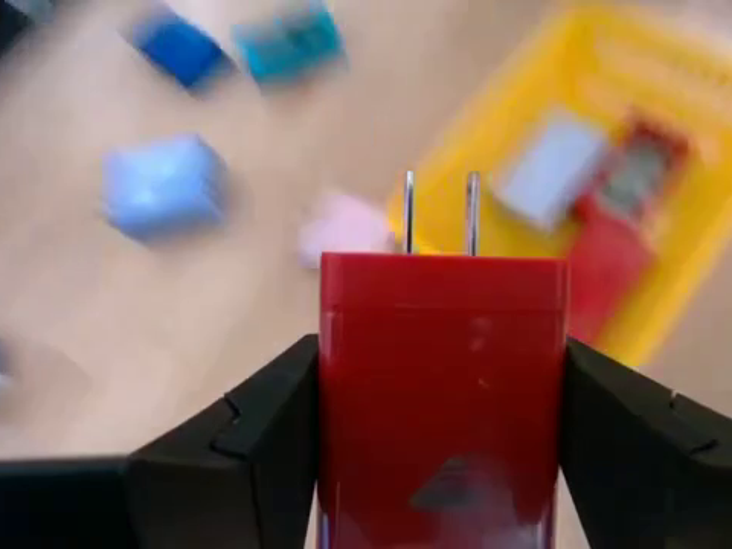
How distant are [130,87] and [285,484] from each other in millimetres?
353

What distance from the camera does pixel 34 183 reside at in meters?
0.334

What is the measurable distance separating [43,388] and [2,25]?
296 mm

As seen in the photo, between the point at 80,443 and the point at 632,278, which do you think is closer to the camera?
the point at 632,278

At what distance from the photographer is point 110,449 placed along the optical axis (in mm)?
258

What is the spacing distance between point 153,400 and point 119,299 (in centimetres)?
6.4

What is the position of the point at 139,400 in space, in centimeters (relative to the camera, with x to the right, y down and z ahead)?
(-11.8, 6.6, 26.5)

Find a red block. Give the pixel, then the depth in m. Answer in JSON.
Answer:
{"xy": [441, 380], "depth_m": 0.083}

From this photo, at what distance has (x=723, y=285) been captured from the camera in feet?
0.749

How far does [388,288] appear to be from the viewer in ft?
0.272

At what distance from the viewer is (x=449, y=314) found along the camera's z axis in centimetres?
8.3

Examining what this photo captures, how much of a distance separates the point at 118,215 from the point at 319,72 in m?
0.152

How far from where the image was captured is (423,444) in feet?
0.276

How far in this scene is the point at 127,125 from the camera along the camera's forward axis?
33.7 centimetres

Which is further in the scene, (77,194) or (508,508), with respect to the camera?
(77,194)

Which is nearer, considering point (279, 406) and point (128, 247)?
point (279, 406)

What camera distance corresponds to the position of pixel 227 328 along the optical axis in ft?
0.885

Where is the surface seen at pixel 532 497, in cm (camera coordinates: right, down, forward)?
(2.9, 3.9, 8.5)
